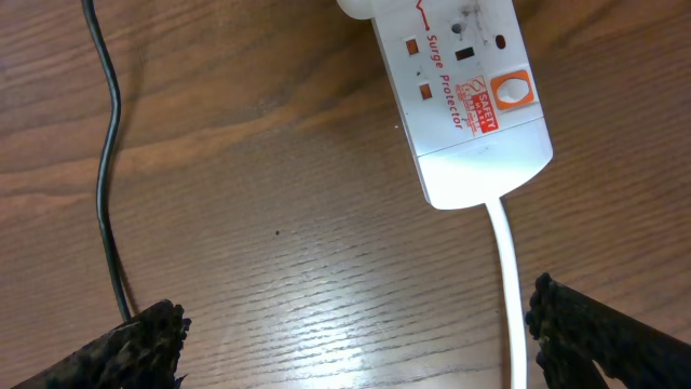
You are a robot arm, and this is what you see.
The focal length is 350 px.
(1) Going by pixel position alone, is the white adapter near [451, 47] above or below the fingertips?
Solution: above
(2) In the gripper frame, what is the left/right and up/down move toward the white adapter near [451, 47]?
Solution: 5.1 cm right, 6.5 cm up
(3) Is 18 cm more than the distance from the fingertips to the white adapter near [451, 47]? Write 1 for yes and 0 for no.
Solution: 1
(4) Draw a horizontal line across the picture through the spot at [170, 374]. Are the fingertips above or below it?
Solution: above
